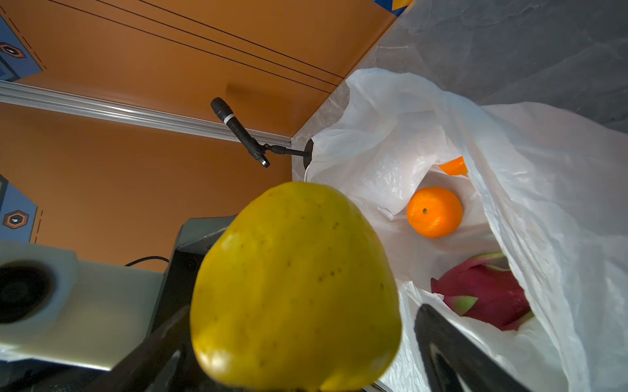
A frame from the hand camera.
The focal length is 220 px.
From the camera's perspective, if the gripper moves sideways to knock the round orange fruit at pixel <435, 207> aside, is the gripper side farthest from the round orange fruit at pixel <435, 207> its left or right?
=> Left.
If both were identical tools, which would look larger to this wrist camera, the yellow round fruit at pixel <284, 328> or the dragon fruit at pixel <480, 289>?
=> The yellow round fruit.
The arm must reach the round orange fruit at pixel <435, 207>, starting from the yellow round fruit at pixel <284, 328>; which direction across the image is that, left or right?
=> Right.
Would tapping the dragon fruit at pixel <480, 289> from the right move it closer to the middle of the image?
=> Yes.
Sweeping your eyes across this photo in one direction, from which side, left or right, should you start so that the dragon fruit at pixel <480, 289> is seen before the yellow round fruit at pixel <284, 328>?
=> Right.
